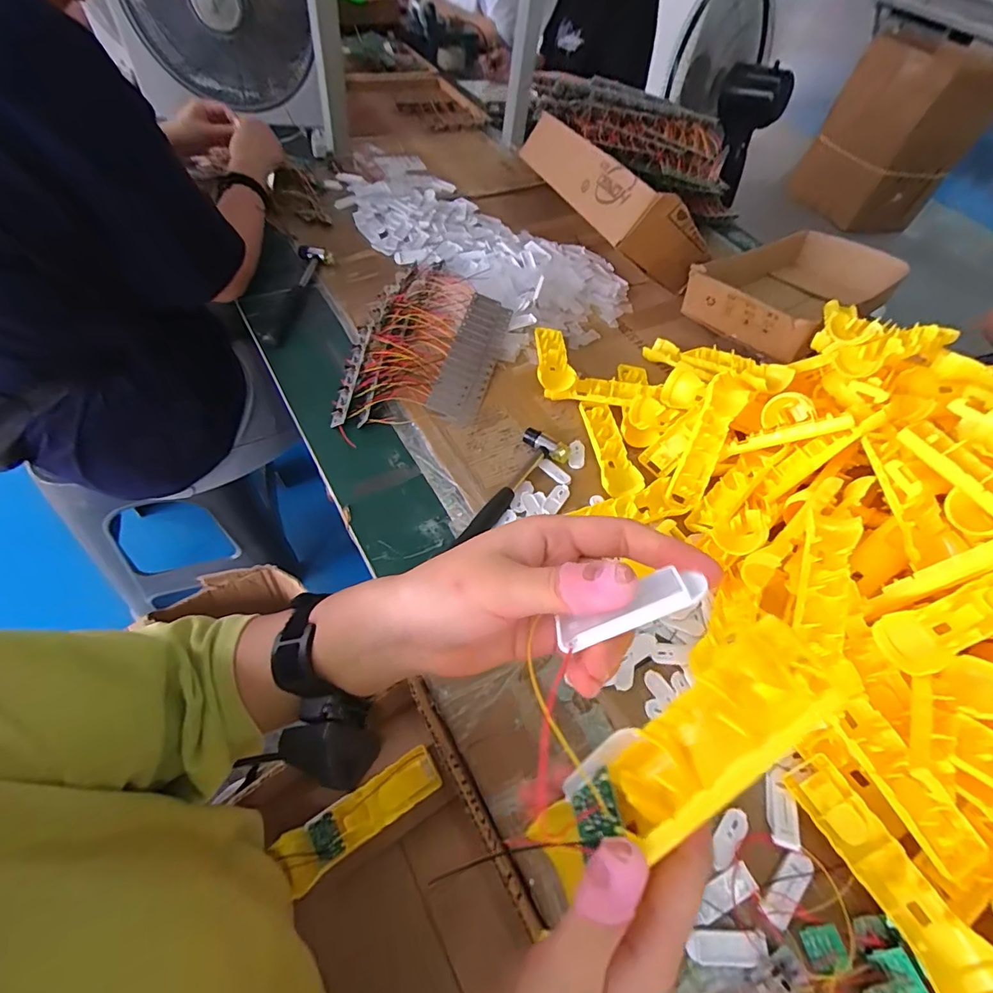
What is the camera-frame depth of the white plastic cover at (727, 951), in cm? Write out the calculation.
Edges: (685, 947), (768, 950)
Real size across the line of sight ≈ 6.3 cm
Size in the image = √((768 − 685)² + (950 − 947)²) = 83 px
Focal length ≈ 480 px
Depth = focal length × real size / size in the image = 480 × 6.3 / 83 = 36.4 cm
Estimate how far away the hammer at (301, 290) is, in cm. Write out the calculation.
Edges: (319, 248), (276, 347)
Real size across the line of sight ≈ 16.8 cm
Size in the image = √((319 − 276)² + (347 − 248)²) = 108 px
Depth = focal length × real size / size in the image = 480 × 16.8 / 108 = 74.7 cm
